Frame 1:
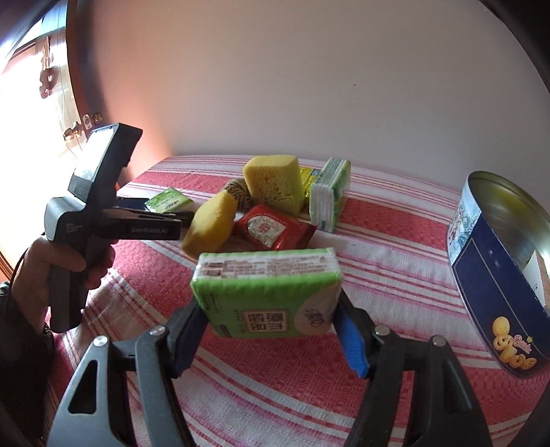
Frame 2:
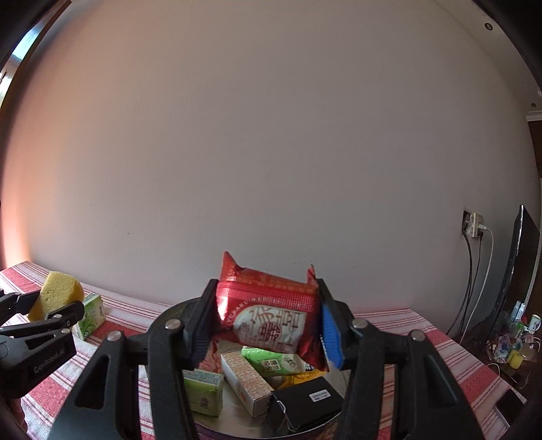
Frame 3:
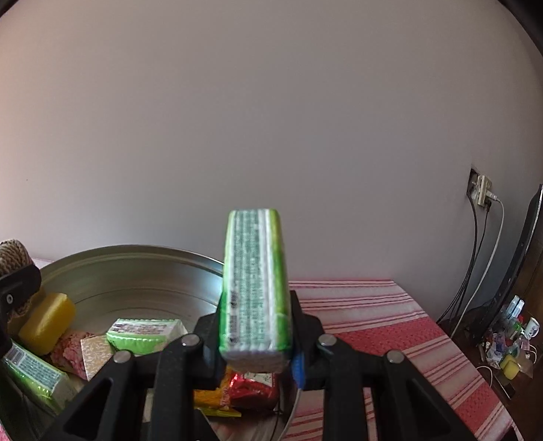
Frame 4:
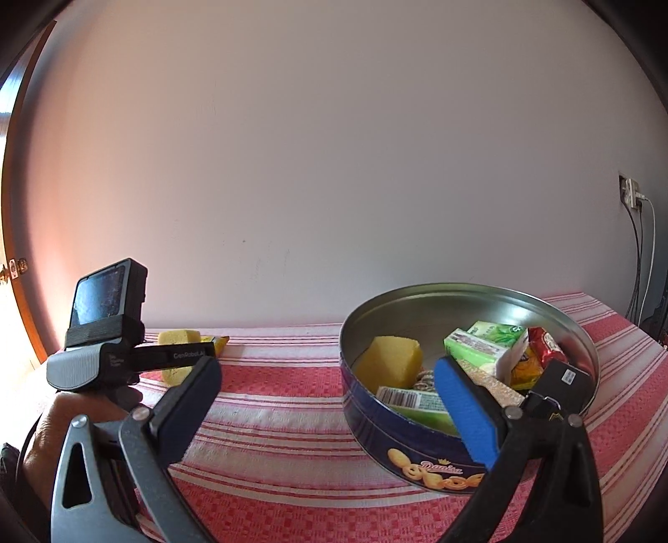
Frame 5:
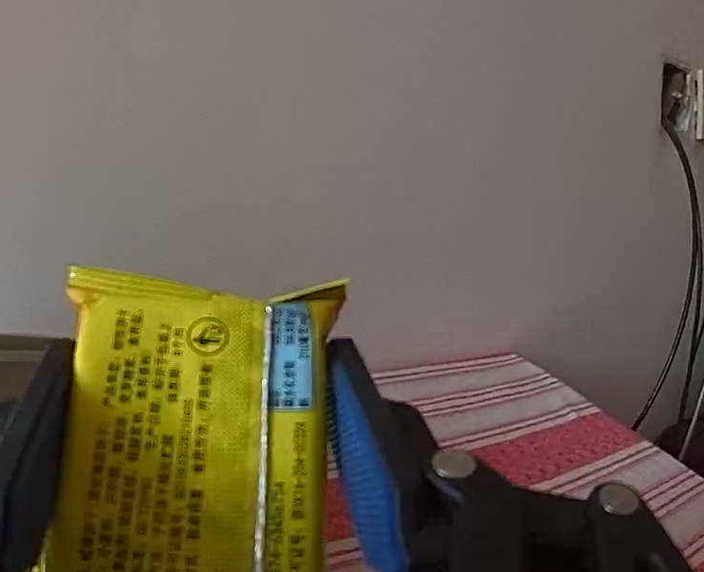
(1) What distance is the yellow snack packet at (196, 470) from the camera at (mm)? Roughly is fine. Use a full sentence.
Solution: Measured from the camera, the yellow snack packet at (196, 470) is 93 mm away.
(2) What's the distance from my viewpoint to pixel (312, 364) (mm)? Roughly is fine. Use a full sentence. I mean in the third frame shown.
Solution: The camera sees pixel (312, 364) at a depth of 65 mm.
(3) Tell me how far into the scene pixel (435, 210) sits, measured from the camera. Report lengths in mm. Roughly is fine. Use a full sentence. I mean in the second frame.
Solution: The distance between the lens and pixel (435, 210) is 406 mm.
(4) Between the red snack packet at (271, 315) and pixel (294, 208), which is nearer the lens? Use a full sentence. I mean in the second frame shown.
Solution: Of pixel (294, 208) and the red snack packet at (271, 315), the lower depth value goes to the red snack packet at (271, 315).
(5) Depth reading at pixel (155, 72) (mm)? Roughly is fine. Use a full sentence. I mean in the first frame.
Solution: Pixel (155, 72) is at a depth of 349 mm.
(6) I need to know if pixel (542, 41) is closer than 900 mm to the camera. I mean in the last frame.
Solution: Yes.
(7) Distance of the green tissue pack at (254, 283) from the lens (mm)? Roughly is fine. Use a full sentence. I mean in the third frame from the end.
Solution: The camera sees the green tissue pack at (254, 283) at a depth of 85 mm.
